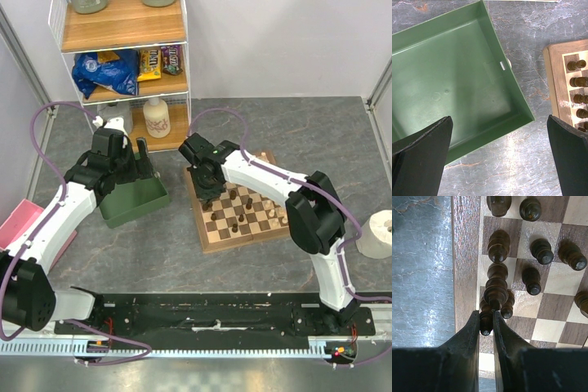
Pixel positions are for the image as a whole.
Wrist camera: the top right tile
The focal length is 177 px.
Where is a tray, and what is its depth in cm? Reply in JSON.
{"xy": [428, 81], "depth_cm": 28.0}
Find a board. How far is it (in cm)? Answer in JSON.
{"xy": [554, 73], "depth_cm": 30.2}
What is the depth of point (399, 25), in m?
0.268
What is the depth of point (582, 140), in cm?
8.9
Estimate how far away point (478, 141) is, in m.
0.277
